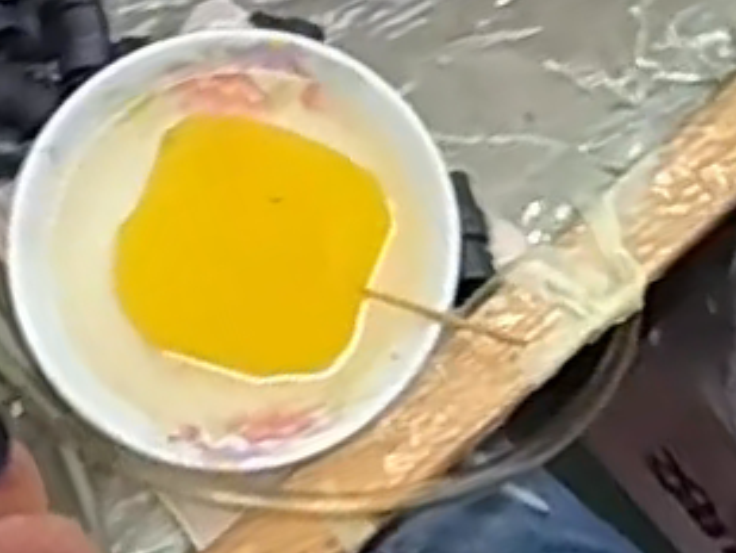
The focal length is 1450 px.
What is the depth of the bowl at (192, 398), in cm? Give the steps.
Endpoints: (5, 250), (462, 250)
Real span ≈ 14.3 cm
Span in pixels = 462 − 5 = 457 px
Distance from the camera = focal length × real span ÷ span in pixels = 1450 × 14.3 ÷ 457 = 45.4 cm
